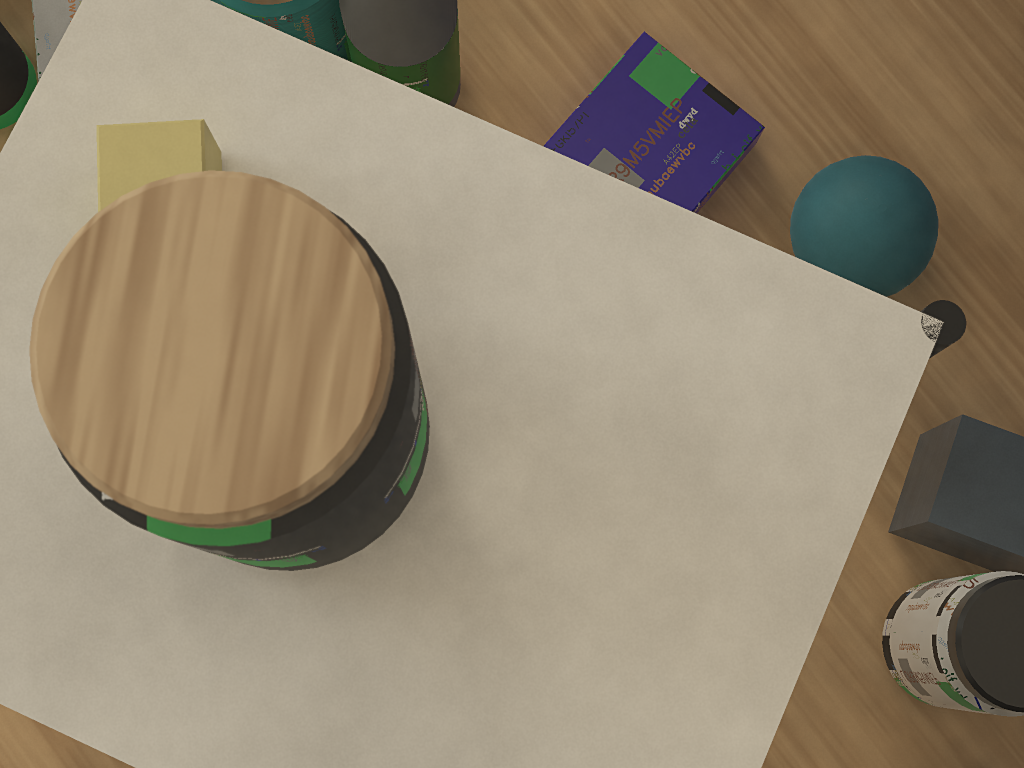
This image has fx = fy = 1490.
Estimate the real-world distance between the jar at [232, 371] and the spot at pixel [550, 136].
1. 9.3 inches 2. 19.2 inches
2.
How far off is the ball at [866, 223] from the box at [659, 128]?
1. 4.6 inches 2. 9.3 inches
1.
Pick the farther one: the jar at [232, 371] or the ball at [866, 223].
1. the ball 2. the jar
1.
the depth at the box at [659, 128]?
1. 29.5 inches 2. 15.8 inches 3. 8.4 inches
1.
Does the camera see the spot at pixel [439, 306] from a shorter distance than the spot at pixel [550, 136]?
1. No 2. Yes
2.
